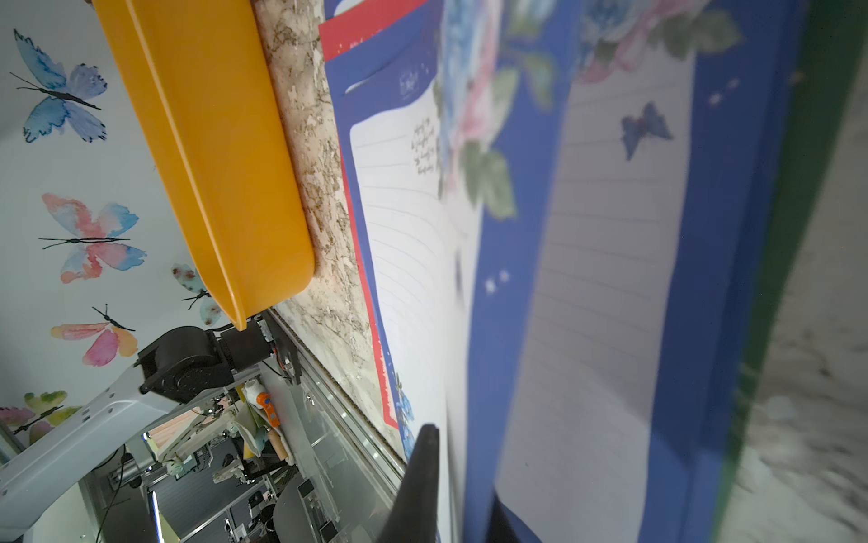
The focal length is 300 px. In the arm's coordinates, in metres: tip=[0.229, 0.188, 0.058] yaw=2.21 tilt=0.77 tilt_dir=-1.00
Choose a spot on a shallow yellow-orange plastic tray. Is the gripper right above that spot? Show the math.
Shallow yellow-orange plastic tray: at (185, 48)
Spot straight below the gripper: (522, 360)
Error right in the picture ≈ -0.210 m
Error up in the picture ≈ 0.123 m
Picture right, in the arm's axes = (cos(yaw), sin(yaw)) = (cos(2.21), sin(2.21)) = (-0.597, 0.803)
Picture up, in the arm's axes = (-sin(yaw), cos(yaw)) = (-0.803, -0.597)
Move = error right × picture right + error up × picture up = -0.210 × (-0.597, 0.803) + 0.123 × (-0.803, -0.597) = (0.027, -0.242) m
Target = tip + move = (0.229, 0.188) + (0.027, -0.242) = (0.256, -0.054) m
Distance to move = √(0.027² + (-0.242)²) = 0.244 m
Lined up (within 0.02 m)? 0.244 ≥ 0.02, so no
